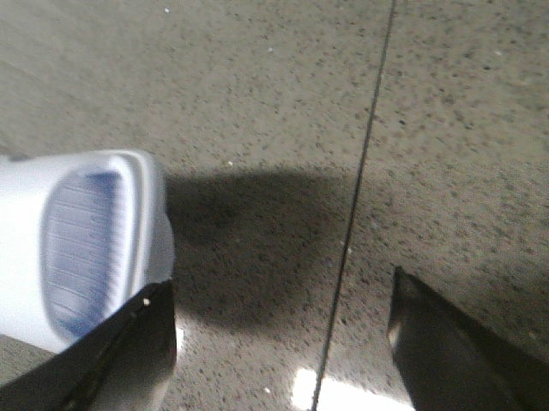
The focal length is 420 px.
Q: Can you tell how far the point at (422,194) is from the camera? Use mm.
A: Depth: 228 millimeters.
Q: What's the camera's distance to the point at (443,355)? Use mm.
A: The point at (443,355) sits about 83 millimeters away.
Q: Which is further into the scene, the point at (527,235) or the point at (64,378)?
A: Looks like the point at (527,235).
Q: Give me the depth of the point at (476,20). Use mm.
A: The camera is 244 millimeters from the point at (476,20).
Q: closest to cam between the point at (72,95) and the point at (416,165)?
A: The point at (416,165), by the look of it.
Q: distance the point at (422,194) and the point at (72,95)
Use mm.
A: It's about 432 millimeters.
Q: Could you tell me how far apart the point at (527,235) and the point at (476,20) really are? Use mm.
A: About 129 millimeters, straight-line.
